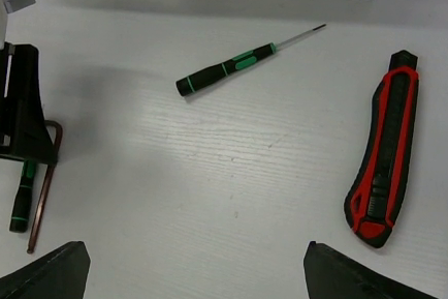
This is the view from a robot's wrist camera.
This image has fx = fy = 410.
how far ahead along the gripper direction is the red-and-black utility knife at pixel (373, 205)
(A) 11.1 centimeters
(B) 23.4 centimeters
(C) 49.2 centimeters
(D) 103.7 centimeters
(A) 11.1 centimeters

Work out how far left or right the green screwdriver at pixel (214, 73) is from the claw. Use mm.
17 millimeters right

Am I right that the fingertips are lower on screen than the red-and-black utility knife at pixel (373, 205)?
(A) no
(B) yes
(B) yes

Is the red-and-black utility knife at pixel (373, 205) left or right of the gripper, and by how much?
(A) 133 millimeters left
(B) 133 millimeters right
(B) 133 millimeters right

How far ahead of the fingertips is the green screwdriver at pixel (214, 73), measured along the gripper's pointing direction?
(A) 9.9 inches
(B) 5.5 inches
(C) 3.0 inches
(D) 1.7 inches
(A) 9.9 inches

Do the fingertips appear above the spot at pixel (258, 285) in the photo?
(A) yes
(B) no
(A) yes

